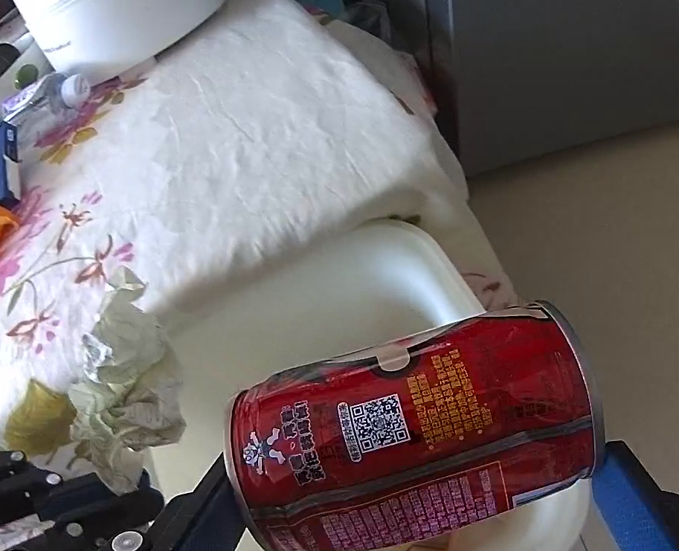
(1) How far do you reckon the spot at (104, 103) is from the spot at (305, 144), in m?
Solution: About 0.274m.
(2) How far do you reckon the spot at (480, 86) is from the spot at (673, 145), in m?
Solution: About 0.389m.
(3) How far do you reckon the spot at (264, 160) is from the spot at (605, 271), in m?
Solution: About 0.430m.
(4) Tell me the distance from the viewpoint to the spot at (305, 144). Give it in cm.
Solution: Approximately 26.6cm.
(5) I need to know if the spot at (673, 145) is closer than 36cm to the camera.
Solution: nope
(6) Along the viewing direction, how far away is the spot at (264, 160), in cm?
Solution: About 26.8cm.
